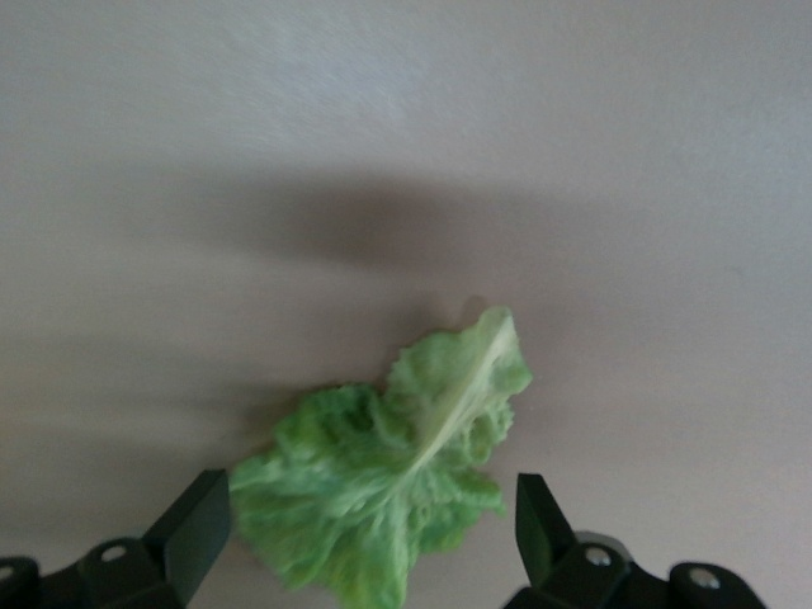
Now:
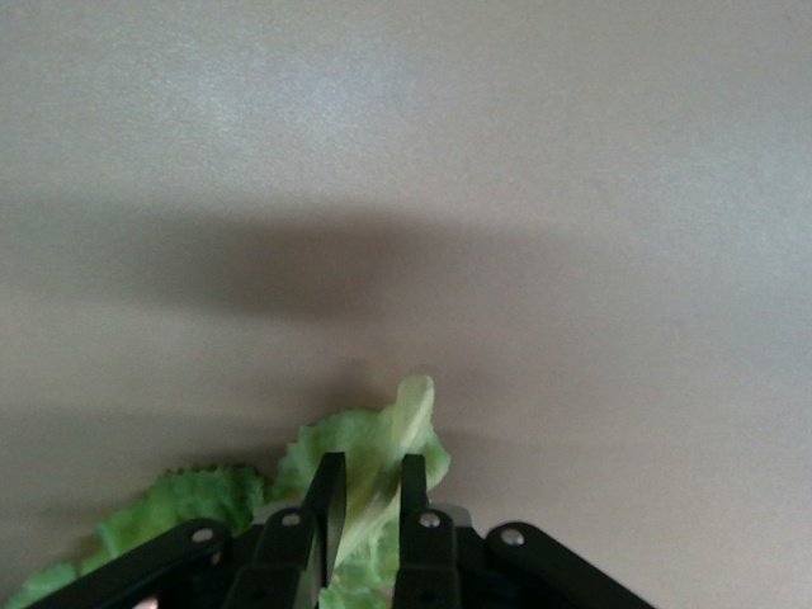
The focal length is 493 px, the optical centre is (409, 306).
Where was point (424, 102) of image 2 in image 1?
[543, 96]
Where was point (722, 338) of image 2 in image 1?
[776, 283]
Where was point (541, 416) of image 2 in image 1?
[621, 344]
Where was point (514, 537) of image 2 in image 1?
on the gripper
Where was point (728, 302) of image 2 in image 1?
[784, 254]
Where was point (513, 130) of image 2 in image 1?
[611, 116]
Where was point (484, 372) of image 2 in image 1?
[578, 307]
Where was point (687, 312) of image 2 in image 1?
[746, 262]
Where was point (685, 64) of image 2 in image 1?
[758, 55]
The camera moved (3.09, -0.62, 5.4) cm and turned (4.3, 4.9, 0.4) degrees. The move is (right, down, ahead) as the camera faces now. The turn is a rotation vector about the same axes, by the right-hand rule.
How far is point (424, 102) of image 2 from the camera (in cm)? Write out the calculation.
Match in image 1: (543, 96)
Lens distortion: small
With the camera's turn undone = (543, 96) rotated by (-4.3, -4.9, -0.4) degrees = (494, 141)
Disparity in x = 494 - 424 = 70 px
Pixels from centre = 494 - 409 = 85 px
Depth = (focal length · move right - pixels from centre · move ahead) / disparity = (493 · 3.09 - 85 · 5.4) / 70 = (1523.37 - 459) / 70 = 1064.37 / 70 = 15.2 cm
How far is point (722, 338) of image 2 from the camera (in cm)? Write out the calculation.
Match in image 1: (776, 283)
Lens distortion: small
With the camera's turn undone = (776, 283) rotated by (-4.3, -4.9, -0.4) degrees = (714, 318)
Disparity in y = 318 - 338 = -20 px
Pixels from centre = 318 - 306 = 12 px
Depth = (focal length · move down - pixels from centre · move ahead) / disparity = (493 · (-0.62) - 12 · 5.4) / (-20) = (-305.66 - 64.8) / (-20) = -370.46 / (-20) = 18.5 cm
